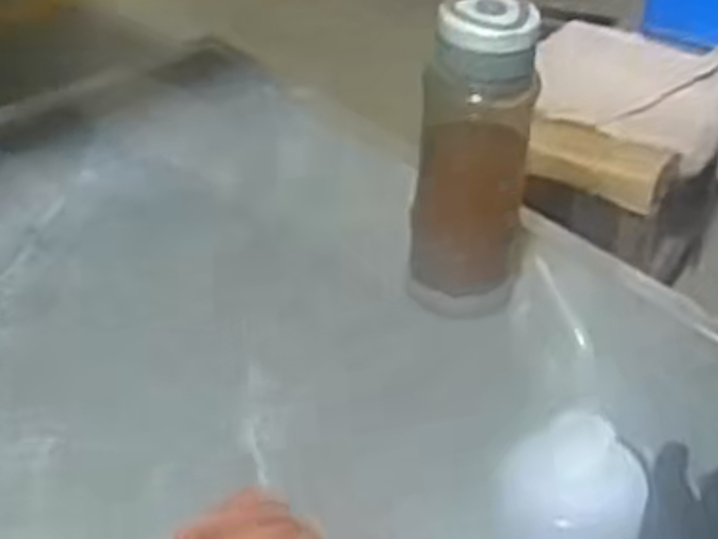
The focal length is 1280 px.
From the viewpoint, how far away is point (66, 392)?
2.766 feet

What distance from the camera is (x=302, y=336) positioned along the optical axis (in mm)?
899

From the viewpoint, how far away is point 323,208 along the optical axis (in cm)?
101.7

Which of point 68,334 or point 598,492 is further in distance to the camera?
point 68,334

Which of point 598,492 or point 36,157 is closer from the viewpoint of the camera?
point 598,492

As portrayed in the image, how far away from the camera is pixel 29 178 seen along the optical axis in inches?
41.16

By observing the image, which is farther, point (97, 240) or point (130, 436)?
point (97, 240)

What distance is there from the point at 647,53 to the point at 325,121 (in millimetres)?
676

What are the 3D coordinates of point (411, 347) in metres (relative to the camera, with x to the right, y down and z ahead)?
(0.037, 0.055, 0.893)

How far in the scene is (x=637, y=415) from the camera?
869 mm

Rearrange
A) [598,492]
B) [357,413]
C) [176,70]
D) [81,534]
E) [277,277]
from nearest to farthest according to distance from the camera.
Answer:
[598,492]
[81,534]
[357,413]
[277,277]
[176,70]

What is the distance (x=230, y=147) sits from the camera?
1.087 meters

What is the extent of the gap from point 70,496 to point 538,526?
0.970 feet

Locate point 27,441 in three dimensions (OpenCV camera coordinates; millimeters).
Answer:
(-207, 108, 804)

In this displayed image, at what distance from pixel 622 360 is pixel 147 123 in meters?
0.471

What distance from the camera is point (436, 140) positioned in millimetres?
867

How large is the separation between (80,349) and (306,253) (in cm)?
18.9

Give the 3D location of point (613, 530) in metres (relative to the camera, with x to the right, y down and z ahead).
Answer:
(0.124, 0.127, 0.620)

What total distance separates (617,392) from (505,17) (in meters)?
0.265

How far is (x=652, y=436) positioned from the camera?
33.92 inches

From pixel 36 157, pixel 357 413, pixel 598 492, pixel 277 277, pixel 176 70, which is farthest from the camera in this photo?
pixel 176 70

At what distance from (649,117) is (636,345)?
0.659 m

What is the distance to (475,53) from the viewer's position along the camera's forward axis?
82.1 cm
